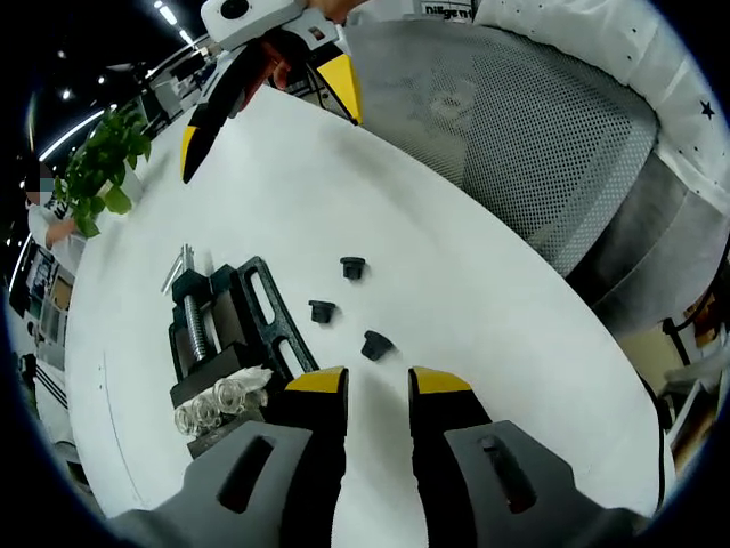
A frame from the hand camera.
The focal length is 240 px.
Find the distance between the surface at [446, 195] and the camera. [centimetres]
20.9 centimetres

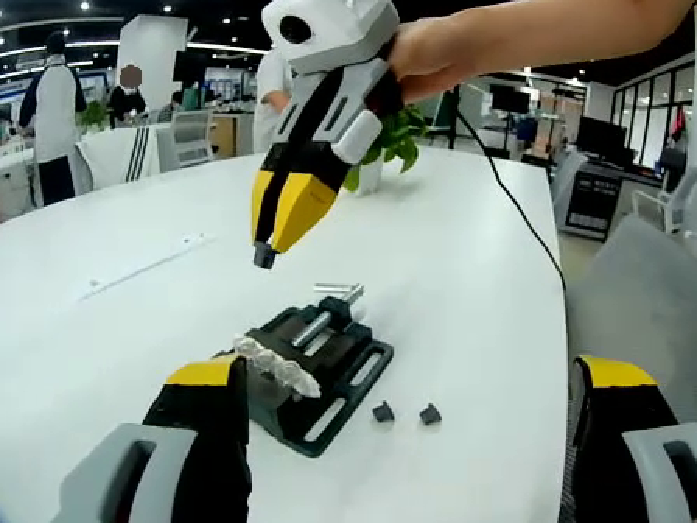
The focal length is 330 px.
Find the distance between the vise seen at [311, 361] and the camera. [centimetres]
26.0 centimetres

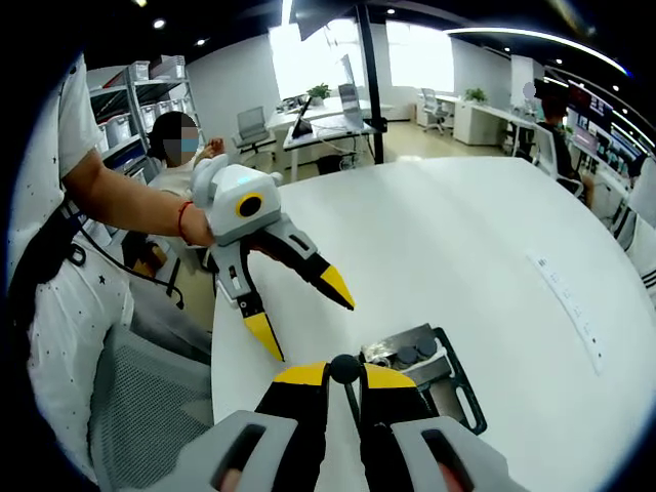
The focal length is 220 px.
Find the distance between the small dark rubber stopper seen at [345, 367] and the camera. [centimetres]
11.8 centimetres

